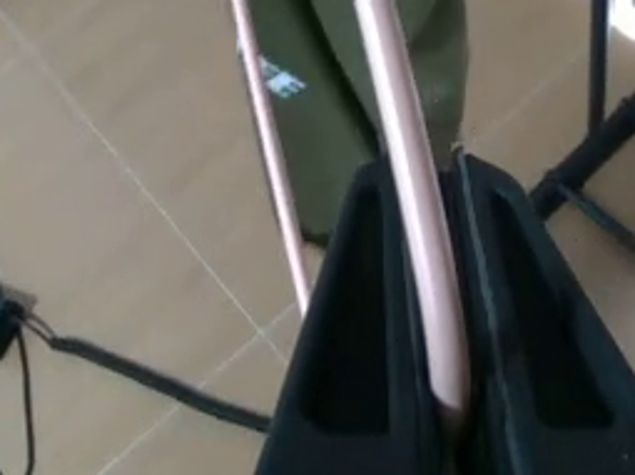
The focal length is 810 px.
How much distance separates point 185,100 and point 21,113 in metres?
0.346

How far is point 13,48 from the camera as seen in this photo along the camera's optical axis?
1591 millimetres

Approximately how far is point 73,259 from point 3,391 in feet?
0.760

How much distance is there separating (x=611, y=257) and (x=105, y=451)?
77.5cm

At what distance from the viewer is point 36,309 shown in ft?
4.407

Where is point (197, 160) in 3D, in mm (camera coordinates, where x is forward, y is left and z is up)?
(1338, 193, 128)

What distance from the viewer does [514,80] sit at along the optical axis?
1.221m

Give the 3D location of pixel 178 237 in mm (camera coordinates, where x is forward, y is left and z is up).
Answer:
(1298, 218, 1)

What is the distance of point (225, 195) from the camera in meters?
1.295

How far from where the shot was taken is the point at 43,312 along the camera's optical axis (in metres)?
1.338

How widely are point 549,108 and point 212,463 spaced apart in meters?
0.709

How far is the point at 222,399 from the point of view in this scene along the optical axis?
1.169 meters

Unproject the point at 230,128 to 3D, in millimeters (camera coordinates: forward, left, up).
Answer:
(1339, 140, 182)

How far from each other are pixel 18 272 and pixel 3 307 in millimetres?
101

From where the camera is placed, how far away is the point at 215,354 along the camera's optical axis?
1199mm

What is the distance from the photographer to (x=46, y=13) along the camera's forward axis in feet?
5.227

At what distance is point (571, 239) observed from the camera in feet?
3.638
